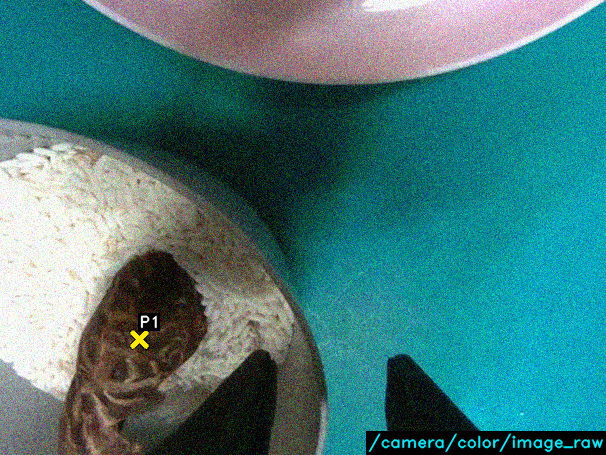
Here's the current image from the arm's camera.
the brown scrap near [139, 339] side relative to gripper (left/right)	left
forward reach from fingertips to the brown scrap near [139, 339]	8 mm
